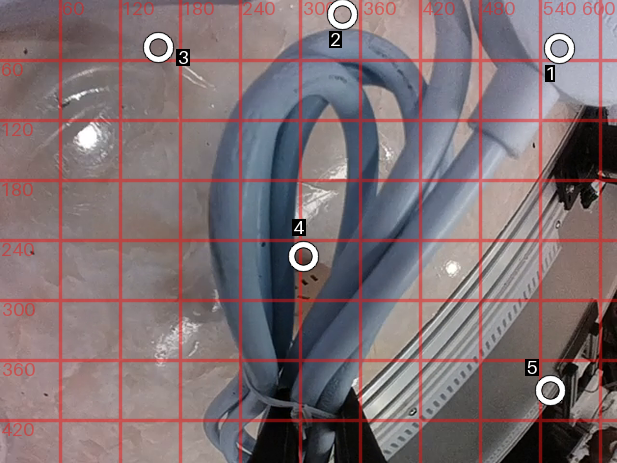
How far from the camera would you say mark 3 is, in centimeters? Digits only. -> 14.5
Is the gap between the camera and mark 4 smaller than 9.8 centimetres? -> No.
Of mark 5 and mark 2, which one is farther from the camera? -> mark 5
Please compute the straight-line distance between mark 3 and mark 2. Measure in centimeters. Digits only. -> 11.0
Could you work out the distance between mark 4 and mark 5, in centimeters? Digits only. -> 69.1
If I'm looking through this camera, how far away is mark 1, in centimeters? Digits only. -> 3.7
